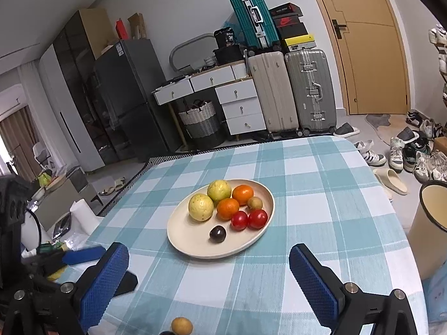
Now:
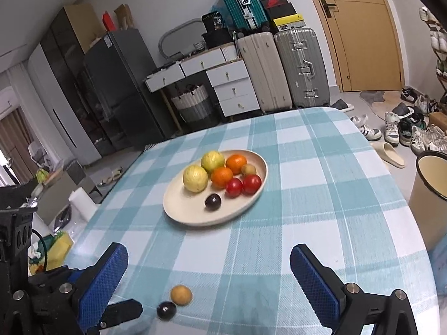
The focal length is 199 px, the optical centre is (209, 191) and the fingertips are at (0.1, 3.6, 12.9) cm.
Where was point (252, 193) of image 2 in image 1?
[258, 228]
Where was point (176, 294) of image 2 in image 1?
[177, 326]
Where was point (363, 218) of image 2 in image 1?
[365, 260]
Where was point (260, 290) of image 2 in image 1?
[260, 326]
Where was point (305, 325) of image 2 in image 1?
out of view
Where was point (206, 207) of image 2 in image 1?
[210, 238]
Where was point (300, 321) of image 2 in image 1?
out of view
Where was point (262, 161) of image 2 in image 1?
[269, 195]
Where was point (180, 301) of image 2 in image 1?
[181, 332]
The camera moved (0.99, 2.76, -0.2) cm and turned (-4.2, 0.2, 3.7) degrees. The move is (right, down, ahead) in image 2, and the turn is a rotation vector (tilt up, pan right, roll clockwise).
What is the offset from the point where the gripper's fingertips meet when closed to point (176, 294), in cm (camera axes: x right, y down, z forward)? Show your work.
Same point in image 1: (177, 326)
Lens distortion: too large to triangulate
Estimated depth ≈ 20.7 cm
Right of the camera ≈ -3.9 cm
Down from the camera ≈ 12.0 cm
Offset = (right, down, depth) − fingertips = (-3.9, 12.0, 20.7) − (0.1, 3.6, 12.9) = (-4.0, 8.4, 7.8) cm
Would the fingertips close on that exact spot? no
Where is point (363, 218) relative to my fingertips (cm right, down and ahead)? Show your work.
Same point in image 1: (365, 260)
Lens distortion: too large to triangulate
Estimated depth ≈ 19.9 cm
Right of the camera ≈ 20.1 cm
Down from the camera ≈ 3.5 cm
Offset = (right, down, depth) − fingertips = (20.1, 3.5, 19.9) − (0.1, 3.6, 12.9) = (20.0, -0.1, 7.0) cm
Would the fingertips close on that exact spot? no
